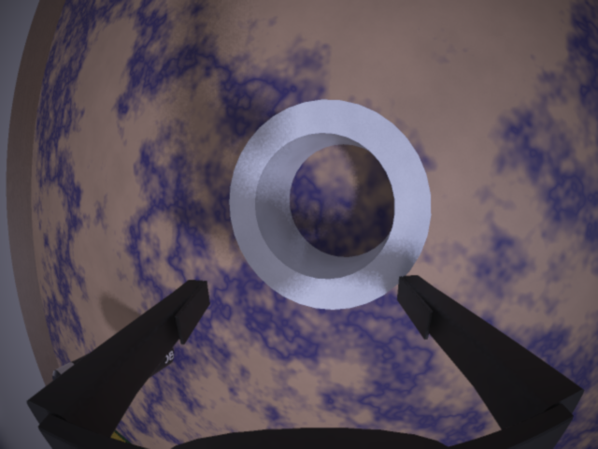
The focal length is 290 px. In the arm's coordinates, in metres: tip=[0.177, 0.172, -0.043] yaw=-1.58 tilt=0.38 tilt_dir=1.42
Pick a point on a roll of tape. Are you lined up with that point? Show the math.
Roll of tape: at (277, 226)
Going straight down, the gripper lands at: (315, 280)
Gap right in the image: about -0.032 m
Gap up in the image: about 0.025 m
Image right, in the arm's axes = (cos(yaw), sin(yaw)) = (cos(-1.58), sin(-1.58)) = (-0.009, -1.000)
Image up, in the arm's axes = (-sin(yaw), cos(yaw)) = (1.000, -0.009)
Move = gap right * image right + gap up * image up = -0.032 * (-0.009, -1.000) + 0.025 * (1.000, -0.009) = (0.025, 0.032) m
Target = tip + move = (0.177, 0.172) + (0.025, 0.032) = (0.202, 0.204) m
Length of the move = sqrt(0.025^2 + 0.032^2) = 0.041 m
Lined up (within 0.02 m)? 0.041 >= 0.02, so no
